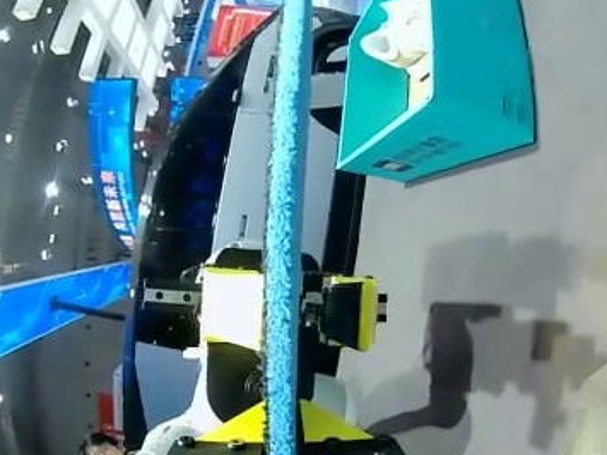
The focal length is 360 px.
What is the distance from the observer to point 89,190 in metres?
6.331

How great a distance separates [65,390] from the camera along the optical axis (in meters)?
5.568

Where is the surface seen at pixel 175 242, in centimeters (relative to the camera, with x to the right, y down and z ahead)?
(-94.3, 9.3, 256.1)

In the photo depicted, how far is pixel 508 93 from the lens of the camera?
0.329 metres

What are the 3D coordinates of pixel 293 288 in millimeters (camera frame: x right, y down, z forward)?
(-2, 13, 77)

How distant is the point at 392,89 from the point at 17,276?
6.599 m

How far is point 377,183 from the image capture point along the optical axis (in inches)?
34.02

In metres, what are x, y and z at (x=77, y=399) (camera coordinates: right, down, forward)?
(-4.545, 3.335, 5.650)

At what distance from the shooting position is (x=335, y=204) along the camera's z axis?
269.9cm

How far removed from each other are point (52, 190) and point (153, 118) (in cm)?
241.9

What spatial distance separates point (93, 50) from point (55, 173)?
2525mm

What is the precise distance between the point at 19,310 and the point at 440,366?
21.888 ft

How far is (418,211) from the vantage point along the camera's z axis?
624mm

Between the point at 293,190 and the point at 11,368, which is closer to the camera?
the point at 293,190

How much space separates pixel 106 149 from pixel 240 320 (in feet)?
23.680

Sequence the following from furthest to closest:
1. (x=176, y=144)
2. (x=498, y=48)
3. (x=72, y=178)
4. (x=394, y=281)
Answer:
1. (x=72, y=178)
2. (x=176, y=144)
3. (x=394, y=281)
4. (x=498, y=48)

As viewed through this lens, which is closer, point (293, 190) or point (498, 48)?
point (293, 190)

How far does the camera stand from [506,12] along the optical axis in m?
0.338

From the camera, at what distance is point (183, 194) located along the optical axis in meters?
2.569

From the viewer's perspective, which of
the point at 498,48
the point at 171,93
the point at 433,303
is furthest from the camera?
the point at 171,93

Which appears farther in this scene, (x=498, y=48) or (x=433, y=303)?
(x=433, y=303)

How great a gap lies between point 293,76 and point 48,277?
23.484ft

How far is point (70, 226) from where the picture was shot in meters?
5.980
